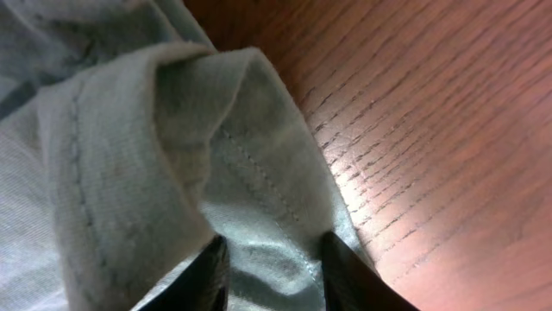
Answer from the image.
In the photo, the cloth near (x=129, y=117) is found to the left of the gripper.
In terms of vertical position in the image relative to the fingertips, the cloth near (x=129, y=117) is further up.
